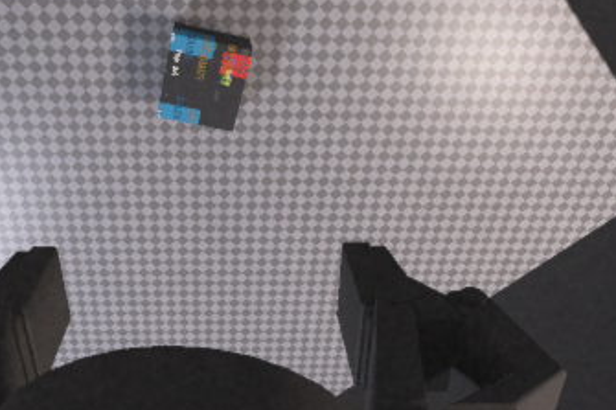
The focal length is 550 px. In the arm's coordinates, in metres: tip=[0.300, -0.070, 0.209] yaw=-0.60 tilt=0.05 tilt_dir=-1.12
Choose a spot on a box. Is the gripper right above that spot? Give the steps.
Box: at (205, 76)
Where the gripper would land: (206, 21)
Gap right in the image ≈ -0.003 m
Gap up in the image ≈ -0.030 m
Image right, in the arm's axes = (cos(yaw), sin(yaw)) = (cos(-0.60), sin(-0.60)) = (0.825, -0.565)
Image up, in the arm's axes = (-sin(yaw), cos(yaw)) = (0.565, 0.825)
Move = gap right × image right + gap up × image up = -0.003 × (0.825, -0.565) + (-0.030) × (0.565, 0.825) = (-0.019, -0.023) m
Goal = tip + move = (0.300, -0.070) + (-0.019, -0.023) = (0.281, -0.093) m
Distance to move = √((-0.019)² + (-0.023)²) = 0.030 m
Lined up (within 0.02 m)? 0.030 ≥ 0.02, so no
